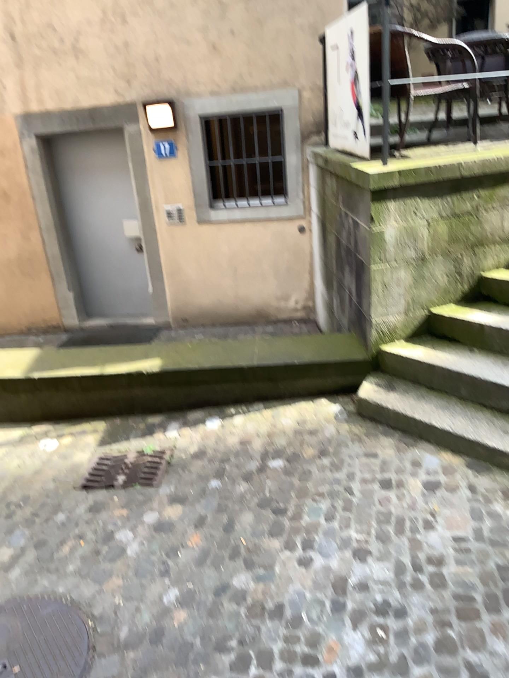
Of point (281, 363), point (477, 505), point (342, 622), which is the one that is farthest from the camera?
point (281, 363)

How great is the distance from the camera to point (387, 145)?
3.71 metres

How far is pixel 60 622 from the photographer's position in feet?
7.71

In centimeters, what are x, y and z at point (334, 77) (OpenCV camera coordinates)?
(54, -172, 381)

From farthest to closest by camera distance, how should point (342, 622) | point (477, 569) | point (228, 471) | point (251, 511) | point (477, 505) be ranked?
point (228, 471) > point (251, 511) > point (477, 505) > point (477, 569) > point (342, 622)

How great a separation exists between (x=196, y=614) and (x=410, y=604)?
0.86 m

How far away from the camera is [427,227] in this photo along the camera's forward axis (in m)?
3.56

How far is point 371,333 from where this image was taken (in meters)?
3.78

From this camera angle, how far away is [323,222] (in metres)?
4.09

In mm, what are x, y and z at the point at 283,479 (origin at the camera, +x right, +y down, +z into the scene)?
(164, 799, 3062)

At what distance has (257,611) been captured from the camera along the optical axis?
2.29 m

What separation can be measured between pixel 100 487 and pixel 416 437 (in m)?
1.82

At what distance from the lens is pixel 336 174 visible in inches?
148

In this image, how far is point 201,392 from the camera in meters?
3.90

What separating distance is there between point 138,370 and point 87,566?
1.50 m

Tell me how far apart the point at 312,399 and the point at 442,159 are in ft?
5.62

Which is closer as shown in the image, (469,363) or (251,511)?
(251,511)

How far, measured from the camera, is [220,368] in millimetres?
3881

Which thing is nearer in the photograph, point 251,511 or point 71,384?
point 251,511

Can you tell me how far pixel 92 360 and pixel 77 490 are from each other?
3.37 ft

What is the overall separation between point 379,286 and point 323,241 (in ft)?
2.28

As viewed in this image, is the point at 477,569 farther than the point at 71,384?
No

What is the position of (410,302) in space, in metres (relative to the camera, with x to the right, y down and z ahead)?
(1.03, -0.19, 3.72)
